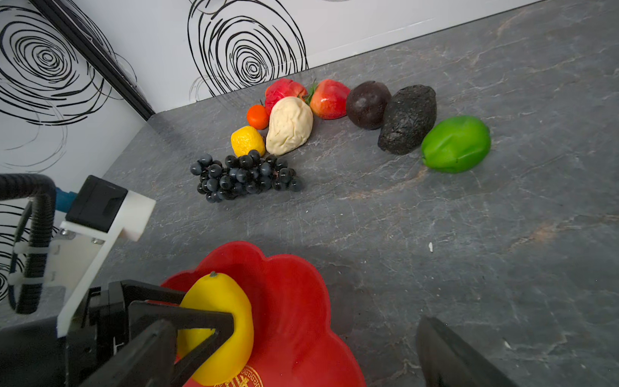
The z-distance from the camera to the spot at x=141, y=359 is 7.6 cm.
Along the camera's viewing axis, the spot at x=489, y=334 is 20.0 cm out.
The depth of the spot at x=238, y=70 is 64.9 cm.
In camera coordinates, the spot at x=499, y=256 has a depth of 22.6 cm.
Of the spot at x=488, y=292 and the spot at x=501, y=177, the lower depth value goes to the spot at x=488, y=292.
